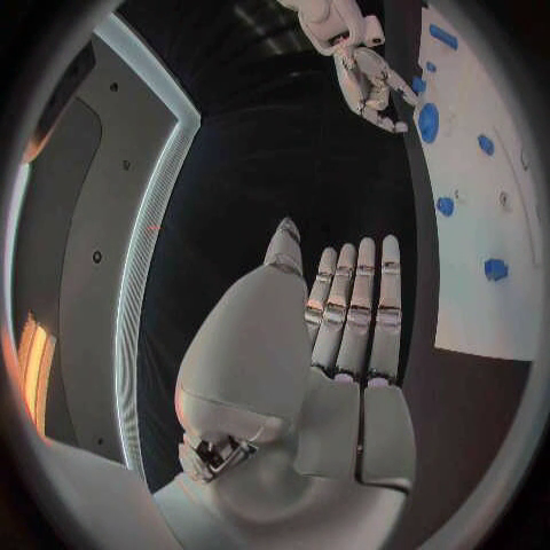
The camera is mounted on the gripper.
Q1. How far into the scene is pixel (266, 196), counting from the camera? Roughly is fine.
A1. Estimated at 754 millimetres.

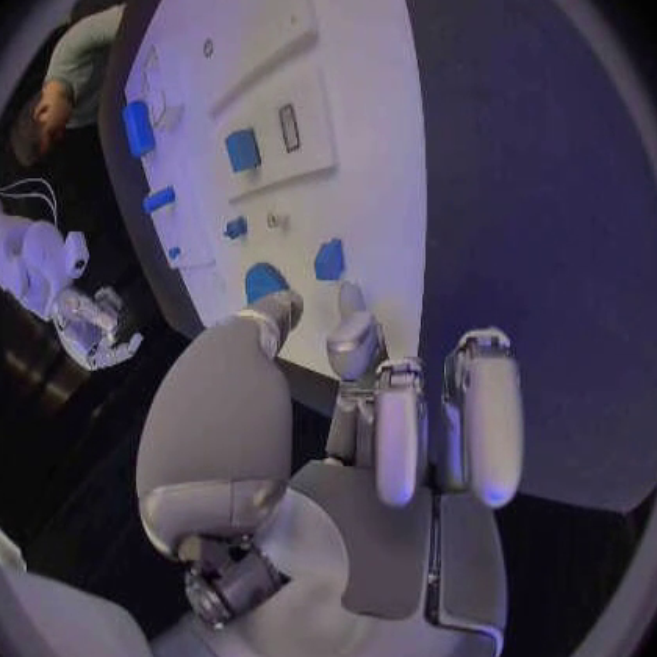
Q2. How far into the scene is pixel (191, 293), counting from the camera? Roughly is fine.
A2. Estimated at 338 millimetres.

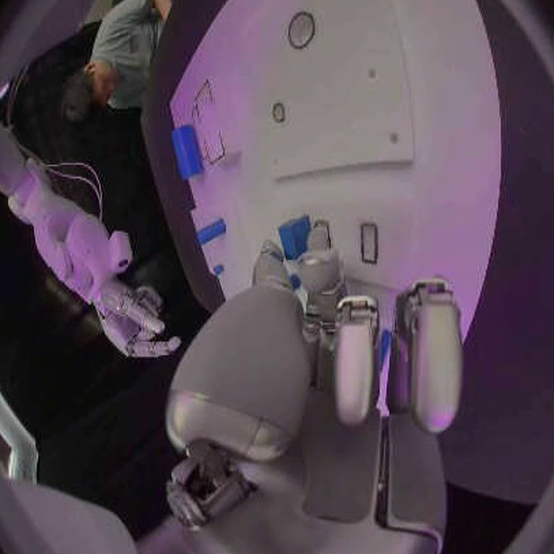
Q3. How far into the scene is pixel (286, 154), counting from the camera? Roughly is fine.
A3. Estimated at 131 millimetres.

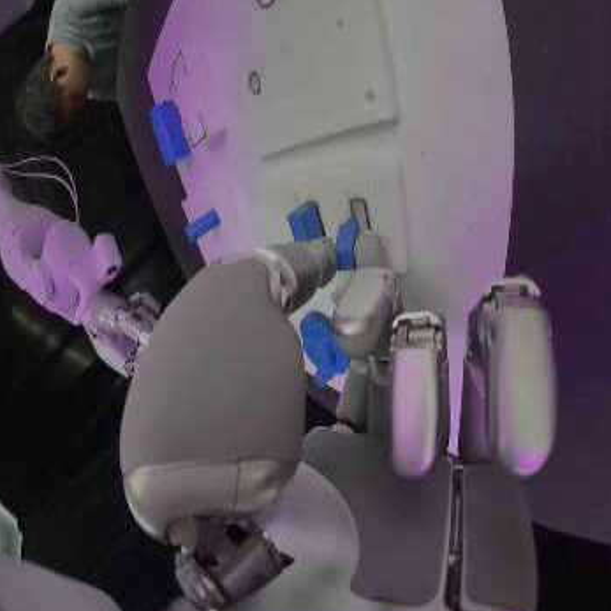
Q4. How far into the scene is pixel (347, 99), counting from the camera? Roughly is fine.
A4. Estimated at 97 millimetres.

